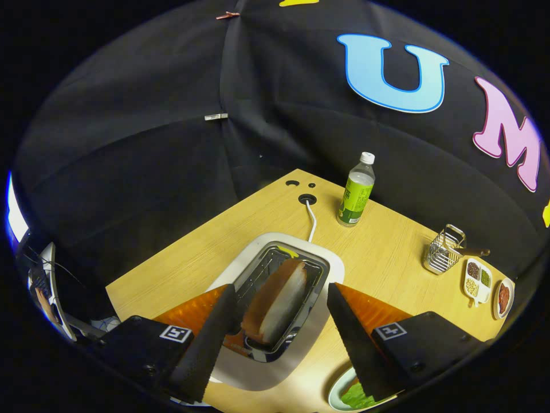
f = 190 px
Judging by eye, the point at (184, 86) is 0.484 m from the camera.
Measured in 3D, the distance from the point at (225, 84) to the point at (360, 295) is 0.837 m.
Depth-wise, of the point at (409, 106) and the point at (225, 84), the nearer is the point at (409, 106).
Between the point at (204, 136) and the point at (360, 295), the more distant from the lens is the point at (204, 136).
The point at (204, 136) and the point at (409, 106) are 0.724 m apart.
The camera sees the point at (203, 167) at a depth of 0.739 m.
The distance between the lens and the point at (408, 251) is 0.383 m.
Taking depth into account, the point at (203, 167) and the point at (408, 251) are 0.801 m apart.
